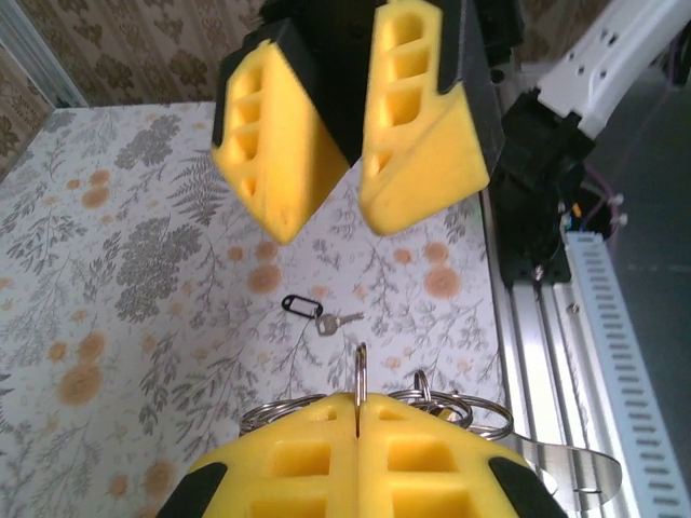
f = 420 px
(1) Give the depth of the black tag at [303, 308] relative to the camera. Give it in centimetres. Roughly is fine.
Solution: about 46 centimetres
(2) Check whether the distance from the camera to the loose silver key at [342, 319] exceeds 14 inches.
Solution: yes
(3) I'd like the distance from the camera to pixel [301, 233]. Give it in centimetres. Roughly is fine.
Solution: about 52 centimetres
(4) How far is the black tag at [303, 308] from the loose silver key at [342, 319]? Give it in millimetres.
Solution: about 46 millimetres
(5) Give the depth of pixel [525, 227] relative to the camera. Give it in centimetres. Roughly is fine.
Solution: about 47 centimetres
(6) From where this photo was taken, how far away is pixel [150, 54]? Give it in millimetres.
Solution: about 711 millimetres
